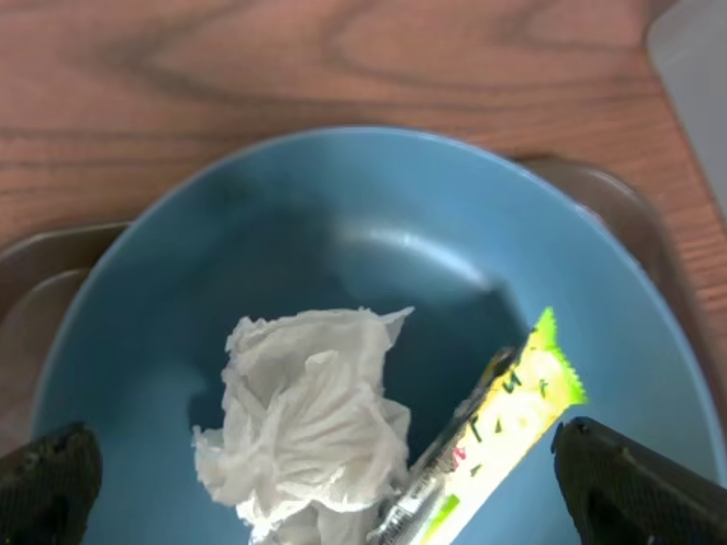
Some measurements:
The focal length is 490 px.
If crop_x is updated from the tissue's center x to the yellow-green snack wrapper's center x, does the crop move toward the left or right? Right.
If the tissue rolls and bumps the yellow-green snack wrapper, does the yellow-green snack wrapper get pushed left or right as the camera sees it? Right.
